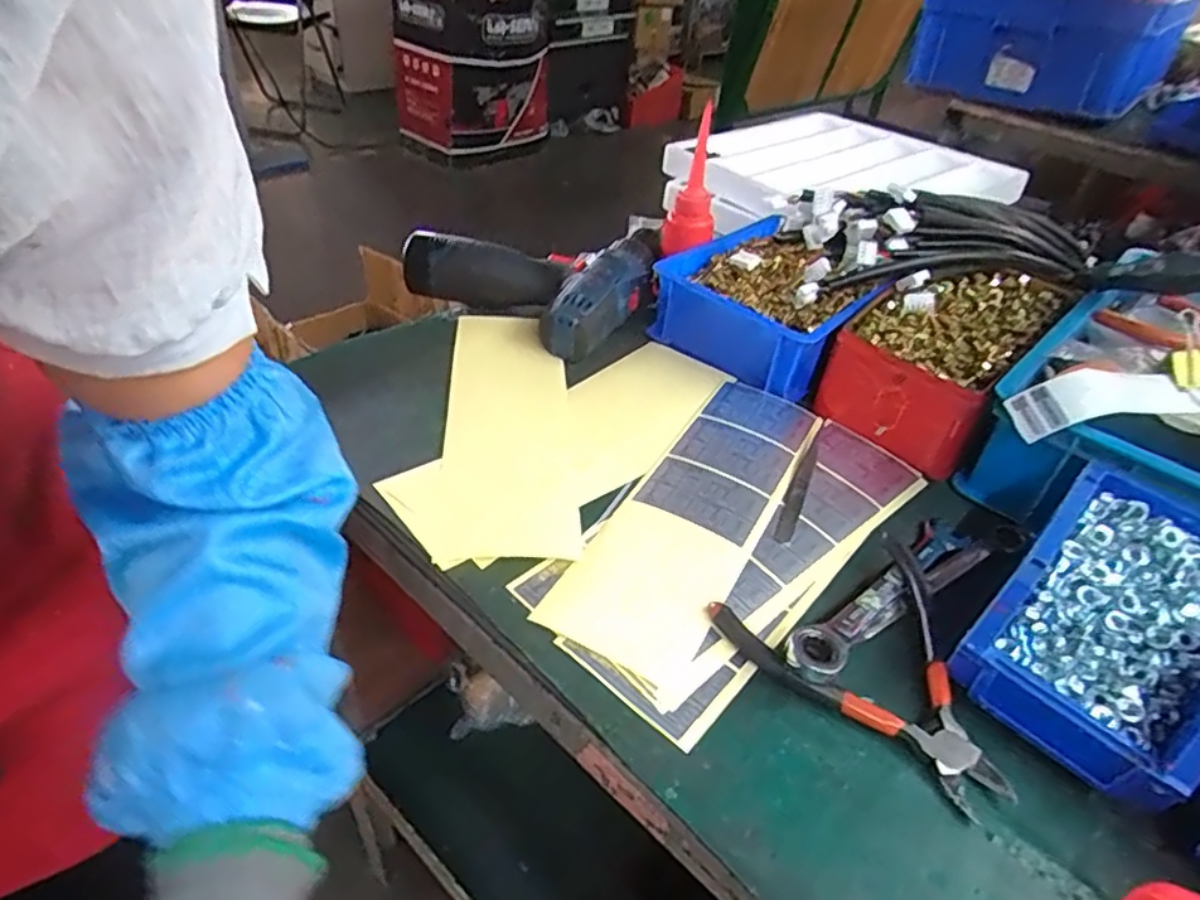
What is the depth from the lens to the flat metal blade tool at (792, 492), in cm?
47.4
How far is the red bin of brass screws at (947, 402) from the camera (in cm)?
57.5
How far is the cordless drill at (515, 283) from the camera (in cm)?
63.3
